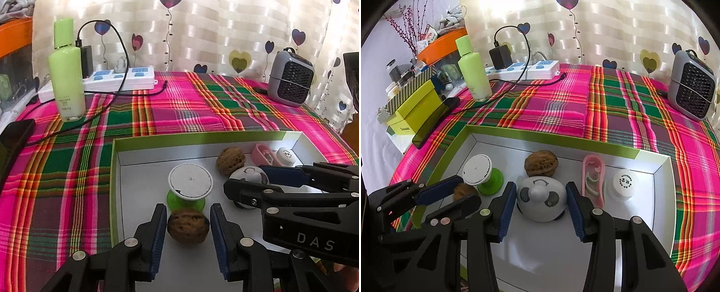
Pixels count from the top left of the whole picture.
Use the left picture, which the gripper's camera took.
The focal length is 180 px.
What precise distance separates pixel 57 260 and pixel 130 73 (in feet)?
1.09

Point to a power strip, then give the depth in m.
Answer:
(143, 81), 0.312 m

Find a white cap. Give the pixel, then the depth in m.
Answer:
[286, 156], 0.182 m

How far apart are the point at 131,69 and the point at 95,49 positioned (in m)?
0.16

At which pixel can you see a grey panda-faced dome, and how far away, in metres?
(247, 174), 0.150 metres

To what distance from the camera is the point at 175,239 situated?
0.357ft

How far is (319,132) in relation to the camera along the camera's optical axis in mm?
297

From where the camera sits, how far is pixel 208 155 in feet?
0.61

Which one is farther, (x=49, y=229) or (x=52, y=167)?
(x=52, y=167)

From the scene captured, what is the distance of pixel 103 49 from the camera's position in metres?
0.40

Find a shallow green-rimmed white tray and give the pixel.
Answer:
(115, 170)

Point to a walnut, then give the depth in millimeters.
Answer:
(188,226), 104 millimeters

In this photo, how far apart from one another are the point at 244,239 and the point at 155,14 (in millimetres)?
470

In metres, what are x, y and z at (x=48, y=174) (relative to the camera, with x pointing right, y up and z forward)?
(-0.145, -0.027, 0.152)

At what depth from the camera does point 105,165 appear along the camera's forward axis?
0.557 ft

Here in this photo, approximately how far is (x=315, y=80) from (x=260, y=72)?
0.29m

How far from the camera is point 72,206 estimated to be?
0.427 feet

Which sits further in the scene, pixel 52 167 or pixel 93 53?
pixel 93 53

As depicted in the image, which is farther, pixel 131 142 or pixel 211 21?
pixel 211 21

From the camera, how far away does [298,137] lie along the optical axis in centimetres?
20.8

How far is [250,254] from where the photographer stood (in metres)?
0.06

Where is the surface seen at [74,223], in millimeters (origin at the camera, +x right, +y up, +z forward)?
(-90, -63, 119)

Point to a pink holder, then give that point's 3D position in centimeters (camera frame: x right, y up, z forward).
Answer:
(263, 153), at (9.8, -0.7, 18.9)
